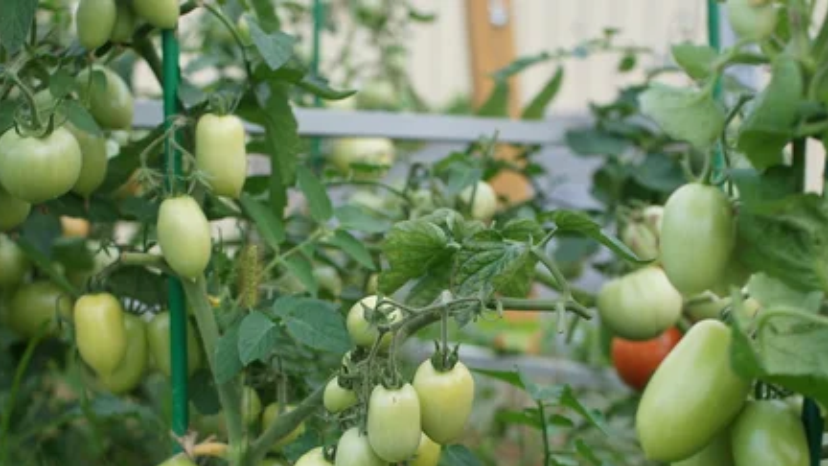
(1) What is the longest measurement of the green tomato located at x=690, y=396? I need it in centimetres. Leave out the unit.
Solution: 7.5
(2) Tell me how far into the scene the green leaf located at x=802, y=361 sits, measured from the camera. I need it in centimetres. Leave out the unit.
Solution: 80.3
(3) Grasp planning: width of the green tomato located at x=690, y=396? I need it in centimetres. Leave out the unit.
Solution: 4.6
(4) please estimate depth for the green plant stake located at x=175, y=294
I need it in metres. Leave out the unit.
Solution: 1.199
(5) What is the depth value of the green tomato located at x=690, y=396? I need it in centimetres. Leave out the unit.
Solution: 84.7
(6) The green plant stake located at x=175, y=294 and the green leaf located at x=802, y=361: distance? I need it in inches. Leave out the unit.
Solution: 20.9
